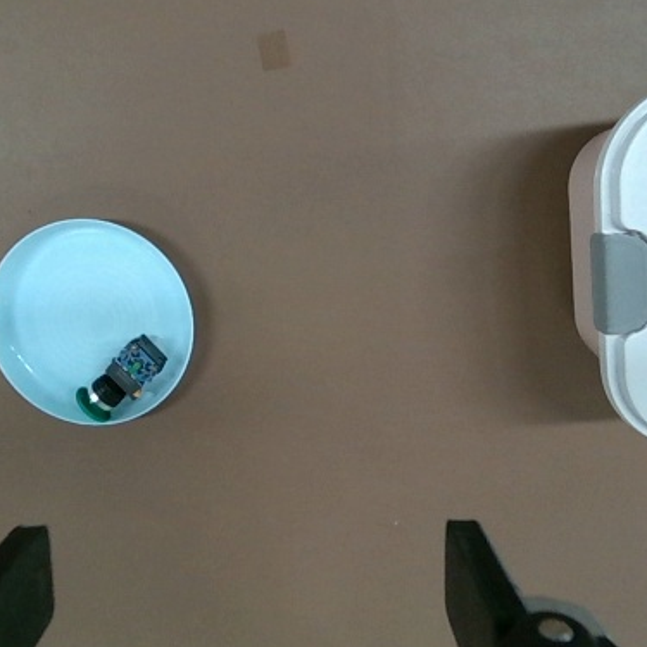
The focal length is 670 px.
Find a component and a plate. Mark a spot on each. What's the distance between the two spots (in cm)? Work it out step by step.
Component: pixel (128, 375), depth ≈ 57.1 cm
Plate: pixel (66, 292), depth ≈ 59.2 cm
Difference across the image ≈ 9.3 cm
Depth difference = 59.2 - 57.1 = 2.1 cm
Distance = sqrt(difference across the image^2 + depth difference^2) = sqrt(9.3^2 + 2.1^2) = 9.5 cm
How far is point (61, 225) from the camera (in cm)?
56.4
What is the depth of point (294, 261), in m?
0.58
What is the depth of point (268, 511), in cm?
62.0
